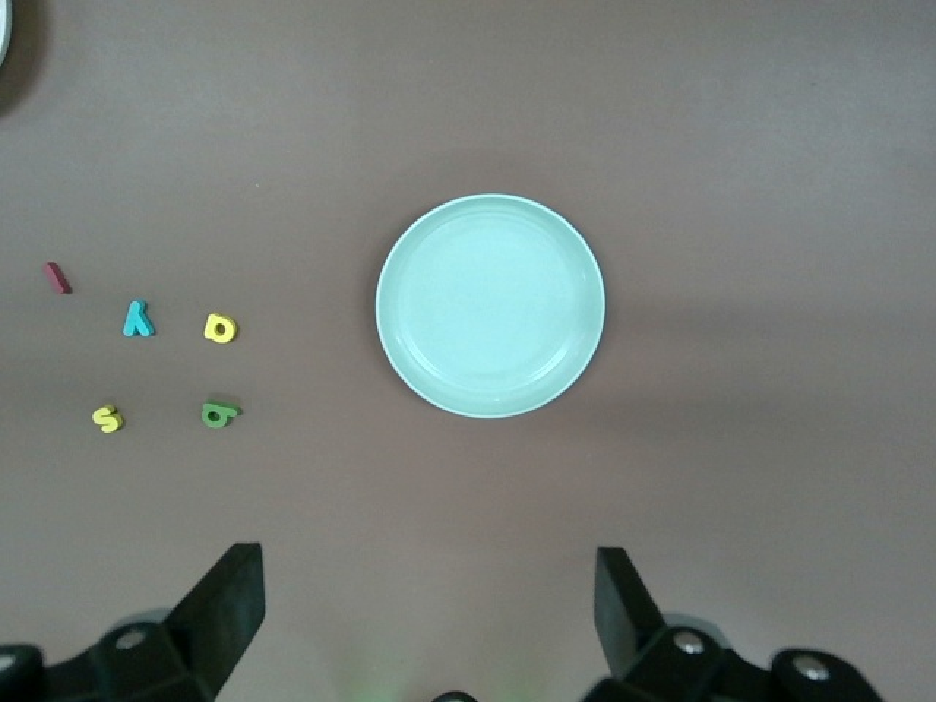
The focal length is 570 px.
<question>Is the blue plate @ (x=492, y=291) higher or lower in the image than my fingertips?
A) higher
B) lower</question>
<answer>A</answer>
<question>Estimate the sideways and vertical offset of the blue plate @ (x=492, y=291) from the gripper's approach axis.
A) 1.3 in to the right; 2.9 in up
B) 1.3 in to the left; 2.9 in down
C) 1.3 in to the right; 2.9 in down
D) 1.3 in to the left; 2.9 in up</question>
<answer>A</answer>
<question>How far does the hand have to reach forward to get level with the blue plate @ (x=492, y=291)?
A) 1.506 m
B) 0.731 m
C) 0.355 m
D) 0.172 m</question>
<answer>C</answer>
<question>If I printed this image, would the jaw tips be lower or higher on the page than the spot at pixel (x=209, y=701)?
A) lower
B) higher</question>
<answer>B</answer>
